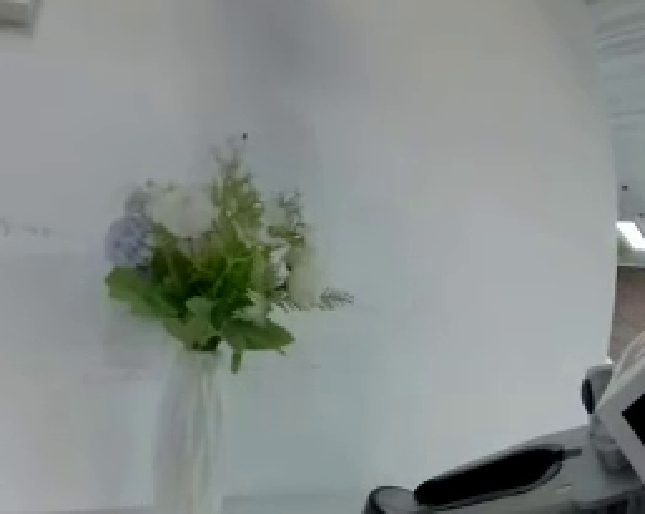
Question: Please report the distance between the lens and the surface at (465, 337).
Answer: About 73.0 cm.

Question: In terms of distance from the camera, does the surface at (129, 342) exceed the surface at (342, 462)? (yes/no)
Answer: No.

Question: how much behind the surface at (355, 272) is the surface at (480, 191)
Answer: About 21.7 cm.

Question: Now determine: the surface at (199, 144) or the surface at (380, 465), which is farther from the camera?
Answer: The surface at (380, 465).

